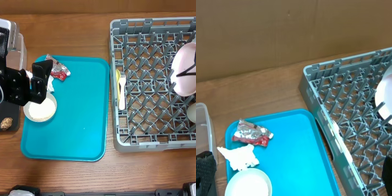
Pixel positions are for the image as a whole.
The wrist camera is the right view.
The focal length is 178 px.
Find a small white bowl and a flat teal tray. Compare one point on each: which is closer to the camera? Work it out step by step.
Small white bowl: at (249, 184), depth ≈ 49.6 cm
Flat teal tray: at (288, 142), depth ≈ 58.7 cm
Comparison: 49.6 < 58.7
Answer: small white bowl
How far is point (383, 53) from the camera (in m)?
0.75
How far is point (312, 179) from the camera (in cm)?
53.1
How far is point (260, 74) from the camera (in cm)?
73.6
